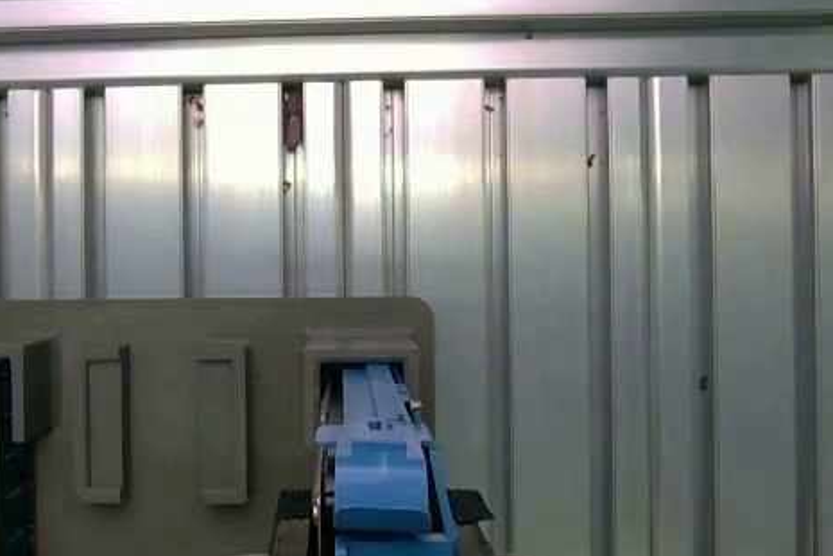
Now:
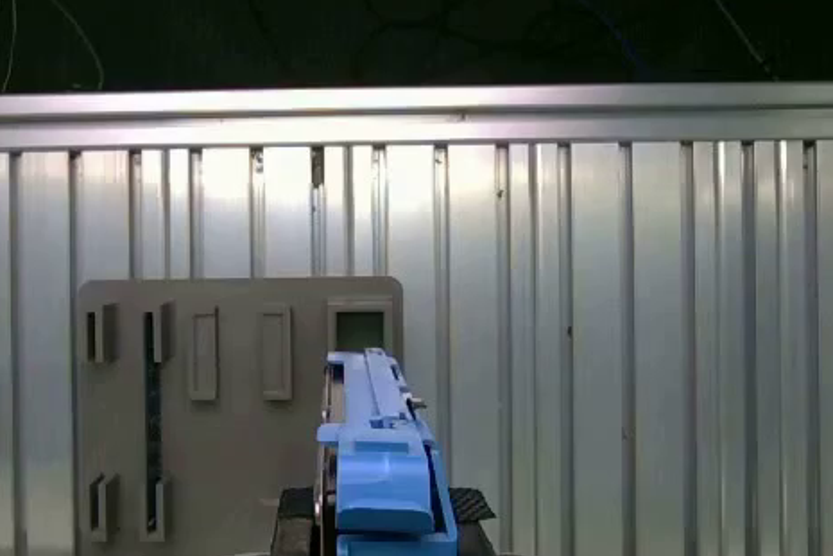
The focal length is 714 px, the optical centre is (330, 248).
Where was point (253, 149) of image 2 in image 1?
[188, 88]
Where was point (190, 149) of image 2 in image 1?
[87, 89]
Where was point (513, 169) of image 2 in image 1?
[614, 119]
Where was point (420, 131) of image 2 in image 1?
[459, 57]
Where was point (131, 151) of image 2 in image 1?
out of view
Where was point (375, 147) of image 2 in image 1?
[386, 85]
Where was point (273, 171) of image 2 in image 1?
[220, 124]
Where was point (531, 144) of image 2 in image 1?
[643, 77]
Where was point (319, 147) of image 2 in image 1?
[296, 84]
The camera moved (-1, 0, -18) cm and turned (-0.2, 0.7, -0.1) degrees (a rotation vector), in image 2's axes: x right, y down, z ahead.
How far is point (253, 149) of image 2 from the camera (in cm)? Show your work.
In image 1: (188, 88)
Lens distortion: small
Without the rotation = (188, 88) rotated by (0.2, -0.7, 0.1) degrees = (179, 85)
Disparity in x = 179 − 253 = -74 px
Pixels from centre = 179 − 330 = -151 px
Depth = (focal length × move right − pixels from centre × move ahead) ÷ disparity = (714 × (-1) − (-151) × (-18)) ÷ (-74) = (-714 − 2718) ÷ (-74) = -3432 ÷ (-74) = 46.4 cm
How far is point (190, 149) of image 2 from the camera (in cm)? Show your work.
In image 1: (87, 89)
Lens distortion: small
Without the rotation = (87, 89) rotated by (0.2, -0.7, 0.1) degrees = (77, 85)
Disparity in x = 77 − 190 = -113 px
Pixels from centre = 77 − 330 = -253 px
Depth = (focal length × move right − pixels from centre × move ahead) ÷ disparity = (714 × (-1) − (-253) × (-18)) ÷ (-113) = (-714 − 4554) ÷ (-113) = -5268 ÷ (-113) = 46.6 cm
